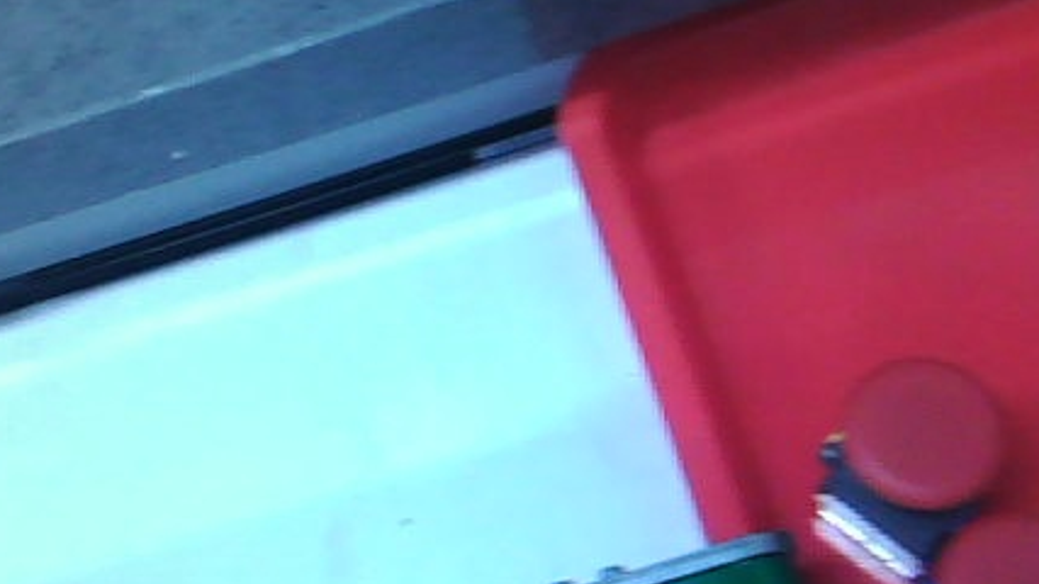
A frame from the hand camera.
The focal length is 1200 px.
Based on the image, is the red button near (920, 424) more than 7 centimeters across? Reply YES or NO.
NO
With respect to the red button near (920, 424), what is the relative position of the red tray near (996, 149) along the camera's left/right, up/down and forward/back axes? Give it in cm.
5.7 centimeters to the right; 9.0 centimeters up; 9.8 centimeters forward
